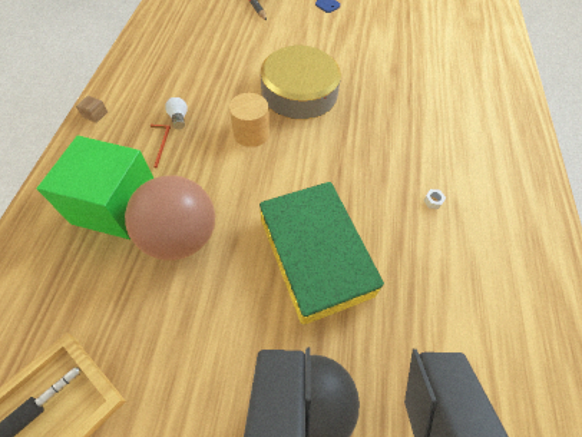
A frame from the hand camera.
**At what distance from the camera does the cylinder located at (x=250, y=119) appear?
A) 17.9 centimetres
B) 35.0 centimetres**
B

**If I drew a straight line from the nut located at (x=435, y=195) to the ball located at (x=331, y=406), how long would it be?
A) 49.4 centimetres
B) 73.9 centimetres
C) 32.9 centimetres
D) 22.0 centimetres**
D

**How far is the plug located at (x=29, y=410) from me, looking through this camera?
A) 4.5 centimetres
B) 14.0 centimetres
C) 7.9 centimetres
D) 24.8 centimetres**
D

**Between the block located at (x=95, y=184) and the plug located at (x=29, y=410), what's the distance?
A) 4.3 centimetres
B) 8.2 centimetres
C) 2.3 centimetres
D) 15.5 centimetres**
D

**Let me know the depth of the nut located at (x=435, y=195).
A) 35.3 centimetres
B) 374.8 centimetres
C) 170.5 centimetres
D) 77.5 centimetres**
A

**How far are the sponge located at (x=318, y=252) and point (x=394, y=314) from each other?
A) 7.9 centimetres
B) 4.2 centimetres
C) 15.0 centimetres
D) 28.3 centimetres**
A

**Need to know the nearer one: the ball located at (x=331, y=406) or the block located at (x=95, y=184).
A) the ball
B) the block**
A

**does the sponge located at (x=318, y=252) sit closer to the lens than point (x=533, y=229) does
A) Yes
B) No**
A

